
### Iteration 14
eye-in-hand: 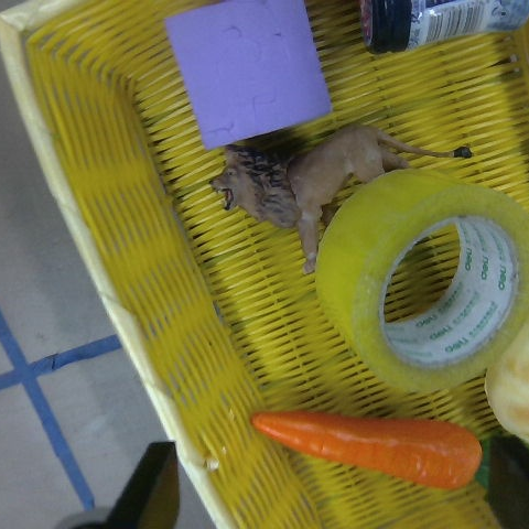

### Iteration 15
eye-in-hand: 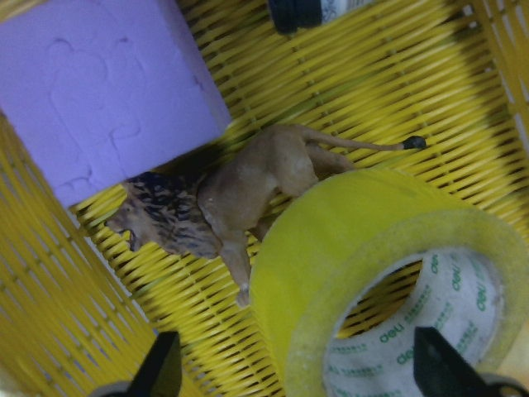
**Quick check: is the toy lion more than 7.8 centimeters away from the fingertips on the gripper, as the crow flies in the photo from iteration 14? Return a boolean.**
True

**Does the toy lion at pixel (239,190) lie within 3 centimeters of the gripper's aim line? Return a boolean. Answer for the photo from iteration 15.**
False

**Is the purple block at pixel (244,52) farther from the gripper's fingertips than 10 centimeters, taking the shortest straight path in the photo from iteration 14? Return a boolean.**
True

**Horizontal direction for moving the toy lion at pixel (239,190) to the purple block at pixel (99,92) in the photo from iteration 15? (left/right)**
left

